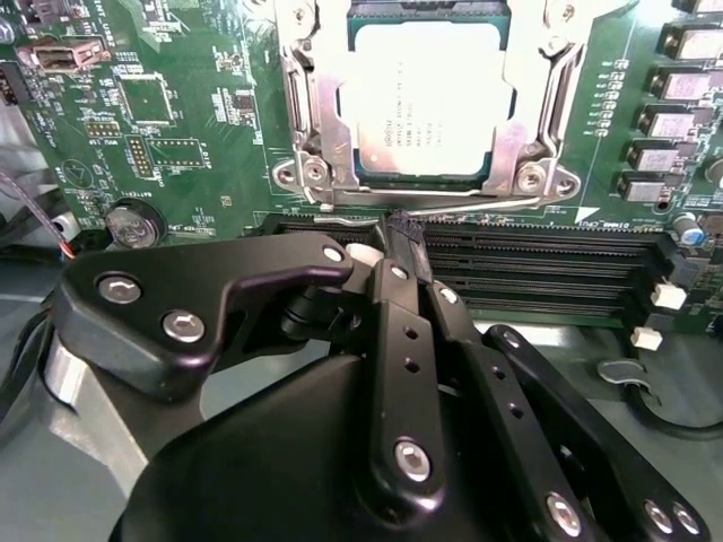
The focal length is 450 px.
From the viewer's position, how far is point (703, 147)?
131 mm

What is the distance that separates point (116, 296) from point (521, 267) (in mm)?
136

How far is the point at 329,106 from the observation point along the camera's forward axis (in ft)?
0.44

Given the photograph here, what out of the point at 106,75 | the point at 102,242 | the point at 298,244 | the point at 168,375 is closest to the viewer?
the point at 168,375

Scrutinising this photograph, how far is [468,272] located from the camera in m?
0.17

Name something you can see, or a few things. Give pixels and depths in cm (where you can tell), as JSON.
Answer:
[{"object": "thin wire locking lever", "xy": [505, 204]}, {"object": "cpu cover", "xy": [311, 113], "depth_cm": 13.7}]

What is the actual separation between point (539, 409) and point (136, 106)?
154mm

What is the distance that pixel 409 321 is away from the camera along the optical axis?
99 millimetres

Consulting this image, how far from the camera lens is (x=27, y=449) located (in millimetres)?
149

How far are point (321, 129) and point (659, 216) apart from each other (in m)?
0.12

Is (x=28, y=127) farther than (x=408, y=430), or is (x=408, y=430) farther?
(x=28, y=127)

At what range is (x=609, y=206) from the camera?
0.483 feet

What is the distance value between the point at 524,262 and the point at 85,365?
140 mm

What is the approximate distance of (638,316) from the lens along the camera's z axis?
0.16m

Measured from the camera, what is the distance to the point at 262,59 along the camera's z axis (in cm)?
13.4

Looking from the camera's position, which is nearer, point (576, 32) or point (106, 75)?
point (576, 32)

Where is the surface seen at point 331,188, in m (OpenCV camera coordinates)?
(-0.010, -0.028, 0.153)

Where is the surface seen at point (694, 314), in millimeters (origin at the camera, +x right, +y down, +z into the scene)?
(128, 18, 169)
